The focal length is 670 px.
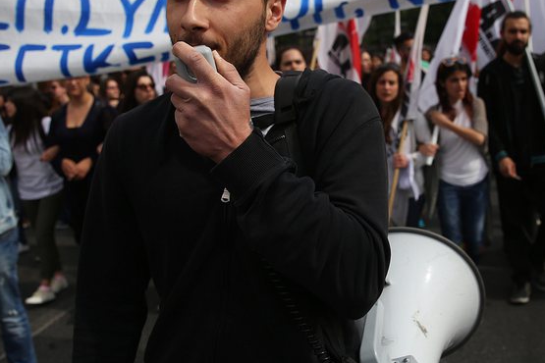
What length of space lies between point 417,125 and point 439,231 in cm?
144

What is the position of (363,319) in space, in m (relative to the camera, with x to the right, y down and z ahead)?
(0.21, 0.31, 1.52)

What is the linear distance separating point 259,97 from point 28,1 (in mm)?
1586

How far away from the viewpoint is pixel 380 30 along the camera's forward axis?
38.4 metres

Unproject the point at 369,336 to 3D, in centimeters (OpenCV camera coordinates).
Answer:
(21, 34, 148)

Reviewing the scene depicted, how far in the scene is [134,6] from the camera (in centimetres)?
268

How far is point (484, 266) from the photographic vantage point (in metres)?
5.44

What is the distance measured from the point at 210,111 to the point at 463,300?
100 cm

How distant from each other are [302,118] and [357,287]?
347mm

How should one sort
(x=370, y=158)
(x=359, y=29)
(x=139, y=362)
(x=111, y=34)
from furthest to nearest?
(x=359, y=29) → (x=139, y=362) → (x=111, y=34) → (x=370, y=158)

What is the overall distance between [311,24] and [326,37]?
358cm

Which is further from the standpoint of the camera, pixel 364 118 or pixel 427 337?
pixel 427 337

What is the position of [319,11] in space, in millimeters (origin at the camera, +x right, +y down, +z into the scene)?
(189, -681, 2636)

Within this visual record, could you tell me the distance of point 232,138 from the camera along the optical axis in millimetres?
1135

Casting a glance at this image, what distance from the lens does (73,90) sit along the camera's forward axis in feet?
18.8

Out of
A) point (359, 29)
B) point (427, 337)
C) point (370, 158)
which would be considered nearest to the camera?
point (370, 158)

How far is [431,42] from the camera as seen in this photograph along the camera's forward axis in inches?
1426

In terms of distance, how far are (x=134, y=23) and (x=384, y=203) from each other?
1.71m

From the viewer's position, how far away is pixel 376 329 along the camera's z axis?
151cm

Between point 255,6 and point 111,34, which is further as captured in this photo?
point 111,34

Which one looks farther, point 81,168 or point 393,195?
point 81,168

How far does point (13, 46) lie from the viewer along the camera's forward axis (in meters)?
2.60

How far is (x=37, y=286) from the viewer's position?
19.7 feet
